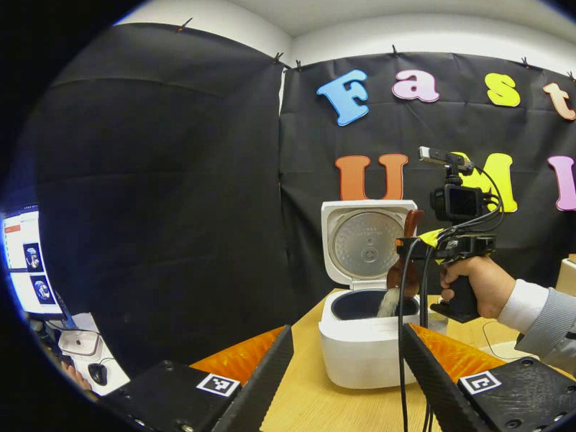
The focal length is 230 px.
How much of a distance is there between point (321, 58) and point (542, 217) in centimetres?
143.9

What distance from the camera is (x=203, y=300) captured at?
30.33 inches

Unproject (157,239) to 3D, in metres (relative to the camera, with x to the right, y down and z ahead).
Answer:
(-0.458, 0.079, 0.692)

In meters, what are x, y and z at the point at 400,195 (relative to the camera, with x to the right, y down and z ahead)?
(0.443, -0.101, 0.839)

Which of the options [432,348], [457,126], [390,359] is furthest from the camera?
[457,126]

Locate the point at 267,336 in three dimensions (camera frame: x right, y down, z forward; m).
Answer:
(-0.018, 0.084, 0.127)

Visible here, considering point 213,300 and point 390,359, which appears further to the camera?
point 213,300

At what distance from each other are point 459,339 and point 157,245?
93.7cm

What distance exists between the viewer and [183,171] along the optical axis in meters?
0.76

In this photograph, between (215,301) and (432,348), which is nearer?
(432,348)

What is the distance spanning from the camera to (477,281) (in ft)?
0.60

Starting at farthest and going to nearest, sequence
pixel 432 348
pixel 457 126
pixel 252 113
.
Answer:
pixel 252 113 > pixel 457 126 > pixel 432 348

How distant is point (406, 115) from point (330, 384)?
42.86 inches

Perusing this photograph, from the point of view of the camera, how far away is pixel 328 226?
0.50 metres

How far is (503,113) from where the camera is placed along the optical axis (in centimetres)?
56.4

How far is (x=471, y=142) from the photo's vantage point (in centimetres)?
67.2

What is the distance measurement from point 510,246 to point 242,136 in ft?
4.01

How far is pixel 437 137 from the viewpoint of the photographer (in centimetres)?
75.1

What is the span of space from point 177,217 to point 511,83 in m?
1.57

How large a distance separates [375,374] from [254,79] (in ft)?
4.21

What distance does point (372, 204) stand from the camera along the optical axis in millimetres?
470

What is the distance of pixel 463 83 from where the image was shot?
651mm

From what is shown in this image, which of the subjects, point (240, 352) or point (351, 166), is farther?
point (351, 166)
